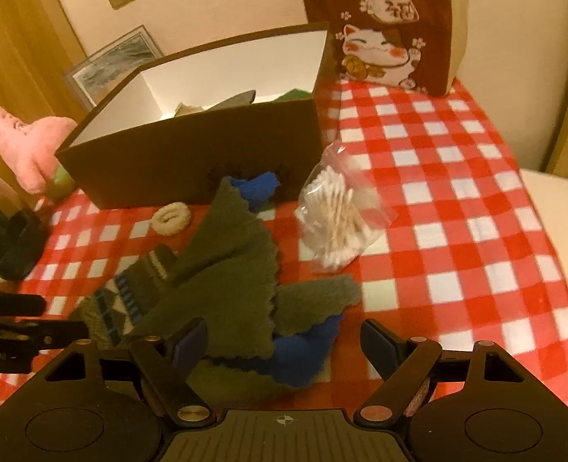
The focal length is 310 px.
- Which has the lower depth value, the pink plush located at (x=31, y=148) or point (x=114, y=74)?
= pink plush located at (x=31, y=148)
- How far is it from the patterned knit sock located at (x=127, y=294) over to the blue cloth located at (x=302, y=357) in centimetres? Number only.
= 18.6
- Okay, the olive-green cloth located at (x=227, y=269) versus the blue cloth located at (x=302, y=357): which one's closer to the camera?
= blue cloth
- What's the distance from my viewpoint to the patterned knit sock located at (x=127, y=294) in centimetres? Number only.
= 28.0
- Report the point-to-point distance between the lucky-cat cushion located at (x=381, y=27) and the pink plush located at (x=31, y=148). Answer in centimetres. Number only.
= 57.5
- The brown box located at (x=202, y=156) vs the lucky-cat cushion located at (x=381, y=27): is the first one farther from the camera? Return a boolean.
= false
- closer to camera: point (x=431, y=254) or point (x=459, y=99)?
= point (x=431, y=254)
